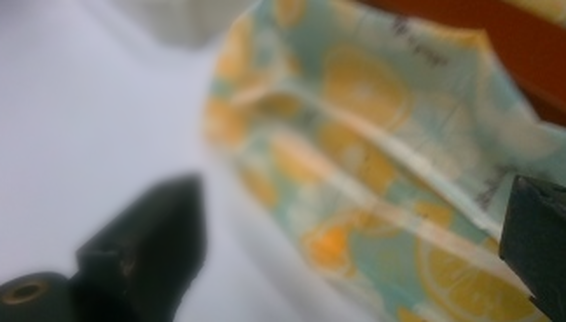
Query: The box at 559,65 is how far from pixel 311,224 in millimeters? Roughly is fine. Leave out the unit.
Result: 123
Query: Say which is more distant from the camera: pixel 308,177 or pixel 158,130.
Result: pixel 158,130
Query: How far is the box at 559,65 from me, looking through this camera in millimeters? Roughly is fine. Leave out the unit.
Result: 148
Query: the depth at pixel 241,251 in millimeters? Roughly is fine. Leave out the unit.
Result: 169
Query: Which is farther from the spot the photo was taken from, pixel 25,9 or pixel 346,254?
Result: pixel 25,9
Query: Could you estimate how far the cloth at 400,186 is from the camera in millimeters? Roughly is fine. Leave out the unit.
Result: 160
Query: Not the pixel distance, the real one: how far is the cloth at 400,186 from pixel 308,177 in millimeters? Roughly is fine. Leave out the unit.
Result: 43
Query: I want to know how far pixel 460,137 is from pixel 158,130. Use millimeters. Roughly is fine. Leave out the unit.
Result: 166
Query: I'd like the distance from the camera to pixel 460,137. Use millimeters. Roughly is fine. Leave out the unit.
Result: 151
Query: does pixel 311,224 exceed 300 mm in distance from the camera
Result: no
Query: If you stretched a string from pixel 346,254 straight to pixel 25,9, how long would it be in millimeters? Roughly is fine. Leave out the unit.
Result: 367
